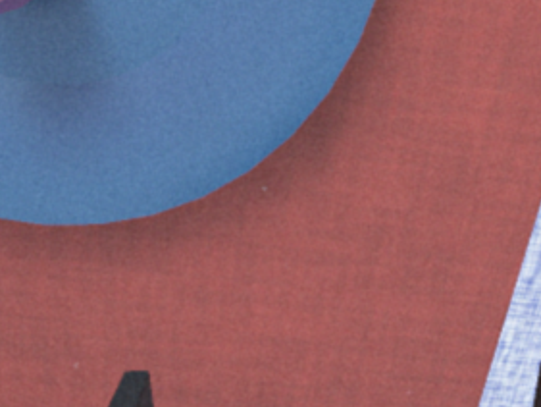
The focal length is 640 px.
From the lens, the plate seen at (114, 56) is about 0.195 meters away.
Checking pixel (210, 317) against pixel (103, 80), the one with less depth is pixel (103, 80).
From where the picture was taken, pixel (478, 110) is about 0.203 meters away.
From the lens, pixel (214, 224) is about 0.221 meters away.
The camera is separated from pixel (407, 357) by 0.241 meters.
